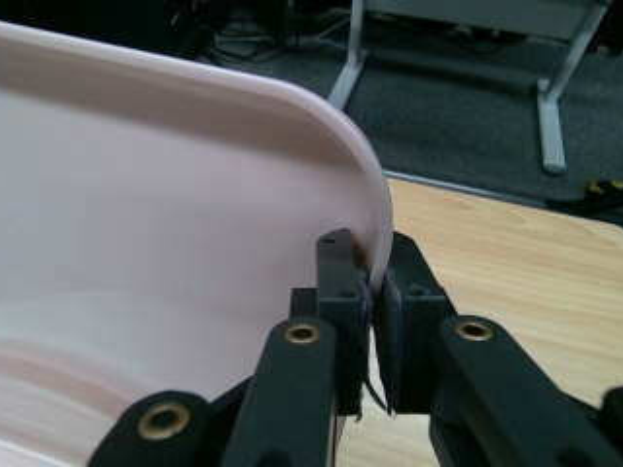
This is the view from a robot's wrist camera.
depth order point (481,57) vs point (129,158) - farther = Point (481,57)
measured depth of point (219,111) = 14 cm
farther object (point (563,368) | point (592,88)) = Point (592,88)
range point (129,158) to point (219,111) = 5 cm
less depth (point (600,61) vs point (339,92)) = Point (339,92)
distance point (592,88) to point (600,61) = 24 cm
